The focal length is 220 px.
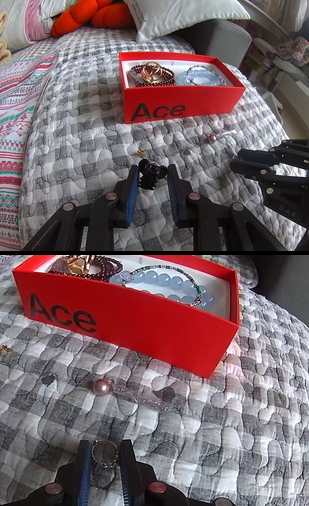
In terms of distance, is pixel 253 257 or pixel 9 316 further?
pixel 253 257

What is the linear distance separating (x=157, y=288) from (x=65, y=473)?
6.06 inches

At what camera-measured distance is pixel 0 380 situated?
13.4cm

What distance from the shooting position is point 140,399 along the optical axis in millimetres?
149

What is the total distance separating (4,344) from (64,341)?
2.24 inches

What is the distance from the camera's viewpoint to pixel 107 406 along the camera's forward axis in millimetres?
141

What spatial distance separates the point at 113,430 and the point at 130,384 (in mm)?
38

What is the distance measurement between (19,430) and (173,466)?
103 millimetres

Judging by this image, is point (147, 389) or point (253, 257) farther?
point (253, 257)

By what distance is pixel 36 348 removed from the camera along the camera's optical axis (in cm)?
15.8

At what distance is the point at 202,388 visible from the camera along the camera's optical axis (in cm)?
16.4

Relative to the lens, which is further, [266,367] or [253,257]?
[253,257]

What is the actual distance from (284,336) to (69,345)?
24.9 cm

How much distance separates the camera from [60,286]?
0.456 ft

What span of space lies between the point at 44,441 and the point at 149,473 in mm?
75

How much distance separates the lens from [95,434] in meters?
0.13

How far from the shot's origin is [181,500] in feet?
0.22

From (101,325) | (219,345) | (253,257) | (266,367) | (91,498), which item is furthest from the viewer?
(253,257)

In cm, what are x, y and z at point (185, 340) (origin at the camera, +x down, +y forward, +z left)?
(-2.8, 14.8, -2.2)

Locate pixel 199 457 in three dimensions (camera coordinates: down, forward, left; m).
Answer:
(0.049, 0.133, -0.031)

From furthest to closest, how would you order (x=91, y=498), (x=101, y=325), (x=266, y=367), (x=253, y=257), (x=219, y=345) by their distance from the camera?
1. (x=253, y=257)
2. (x=266, y=367)
3. (x=101, y=325)
4. (x=219, y=345)
5. (x=91, y=498)

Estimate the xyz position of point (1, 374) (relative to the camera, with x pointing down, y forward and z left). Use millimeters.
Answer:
(-6, 138, 118)

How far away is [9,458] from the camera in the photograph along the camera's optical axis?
0.346 feet
